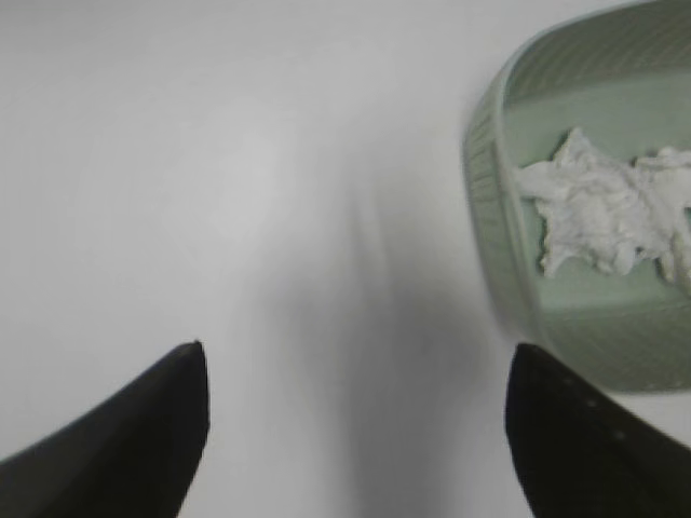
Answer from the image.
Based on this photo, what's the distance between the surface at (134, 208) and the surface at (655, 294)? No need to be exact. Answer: roughly 278 mm
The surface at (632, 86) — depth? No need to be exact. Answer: roughly 287 mm
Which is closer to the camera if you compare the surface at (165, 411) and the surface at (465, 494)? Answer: the surface at (165, 411)
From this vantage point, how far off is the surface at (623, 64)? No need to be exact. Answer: roughly 274 mm
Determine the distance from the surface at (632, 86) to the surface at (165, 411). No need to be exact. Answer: roughly 290 mm
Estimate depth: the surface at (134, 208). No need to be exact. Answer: roughly 278 mm
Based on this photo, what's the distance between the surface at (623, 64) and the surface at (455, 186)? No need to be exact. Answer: roughly 104 mm
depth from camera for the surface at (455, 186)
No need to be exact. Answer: roughly 287 mm
